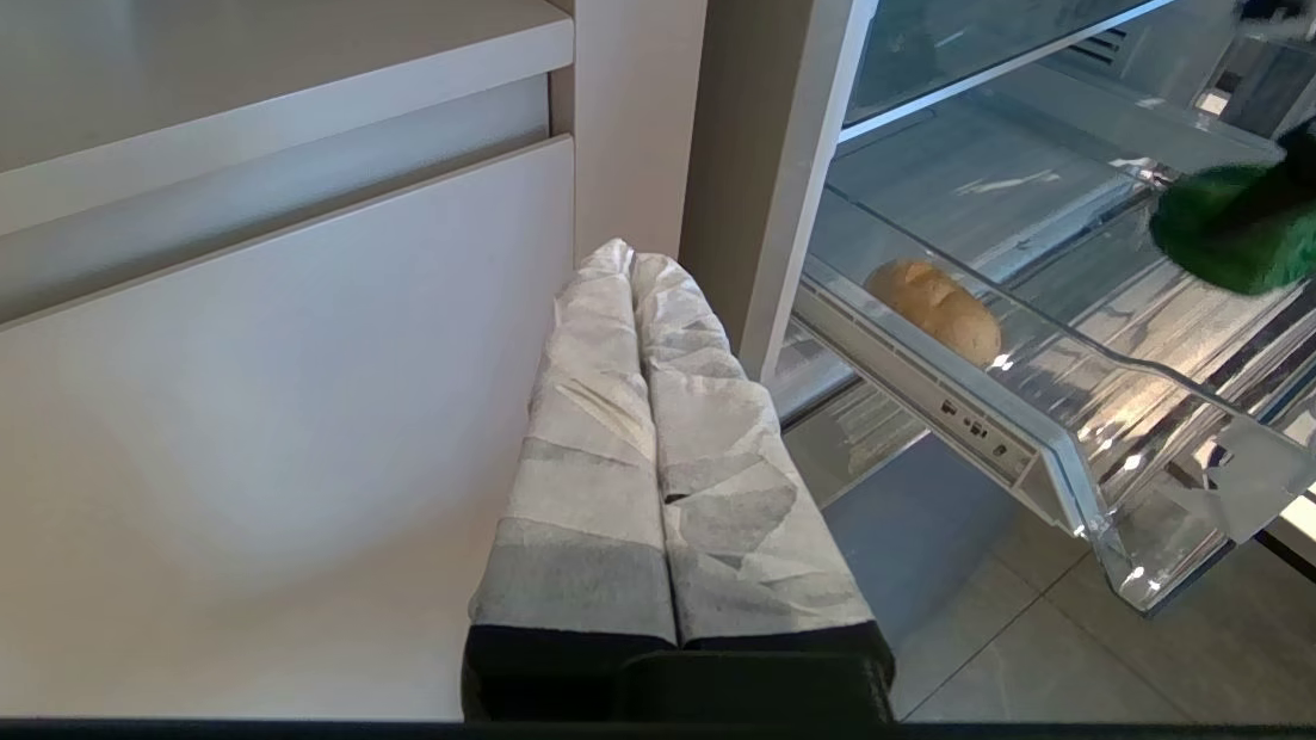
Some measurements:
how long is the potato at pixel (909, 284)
3.5 inches

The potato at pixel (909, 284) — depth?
20.2 inches

